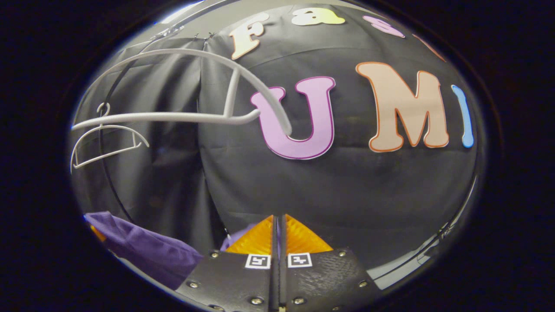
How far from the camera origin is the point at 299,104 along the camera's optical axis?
387 mm

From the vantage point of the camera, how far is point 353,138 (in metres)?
0.348

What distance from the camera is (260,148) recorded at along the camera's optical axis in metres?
0.480

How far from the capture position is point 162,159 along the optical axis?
1.334 ft

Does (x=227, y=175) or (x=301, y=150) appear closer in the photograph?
(x=301, y=150)

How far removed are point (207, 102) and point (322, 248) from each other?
697 millimetres

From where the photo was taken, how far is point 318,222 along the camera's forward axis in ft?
1.536

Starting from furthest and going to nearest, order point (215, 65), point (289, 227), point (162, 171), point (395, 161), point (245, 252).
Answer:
point (215, 65) → point (162, 171) → point (395, 161) → point (289, 227) → point (245, 252)

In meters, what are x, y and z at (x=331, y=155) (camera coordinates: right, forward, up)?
(0.156, 0.395, 0.013)

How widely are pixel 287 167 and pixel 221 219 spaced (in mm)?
526

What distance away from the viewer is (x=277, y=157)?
1.528 ft

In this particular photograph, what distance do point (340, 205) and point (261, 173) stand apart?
0.314 meters

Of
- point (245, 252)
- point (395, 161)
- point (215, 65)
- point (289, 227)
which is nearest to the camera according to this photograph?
point (245, 252)

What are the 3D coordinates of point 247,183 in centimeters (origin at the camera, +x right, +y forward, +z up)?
(-12.7, 53.6, -10.7)

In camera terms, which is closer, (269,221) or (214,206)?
(269,221)

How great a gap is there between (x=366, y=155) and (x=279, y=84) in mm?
370

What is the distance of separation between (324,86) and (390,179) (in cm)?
37.8

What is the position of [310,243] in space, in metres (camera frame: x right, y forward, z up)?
(0.023, 0.082, -0.070)

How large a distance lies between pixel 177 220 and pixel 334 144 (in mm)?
725

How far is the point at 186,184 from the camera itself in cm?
51.2

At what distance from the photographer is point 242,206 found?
57.8 cm

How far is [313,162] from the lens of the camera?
0.423 m
